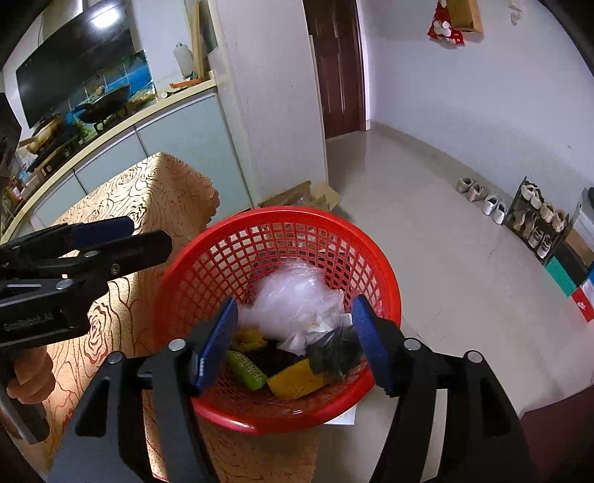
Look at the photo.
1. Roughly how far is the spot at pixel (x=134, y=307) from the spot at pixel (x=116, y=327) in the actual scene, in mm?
approx 29 millimeters
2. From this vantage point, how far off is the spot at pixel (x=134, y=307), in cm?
17.1 centimeters.
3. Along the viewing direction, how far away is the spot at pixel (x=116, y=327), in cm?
It's roughly 15.4 centimeters from the lens.
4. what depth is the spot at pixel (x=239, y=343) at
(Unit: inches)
10.1 inches, roughly.
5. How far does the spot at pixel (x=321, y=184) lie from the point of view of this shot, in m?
It's about 0.989 meters away.
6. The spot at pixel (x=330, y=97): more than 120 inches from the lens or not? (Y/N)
N
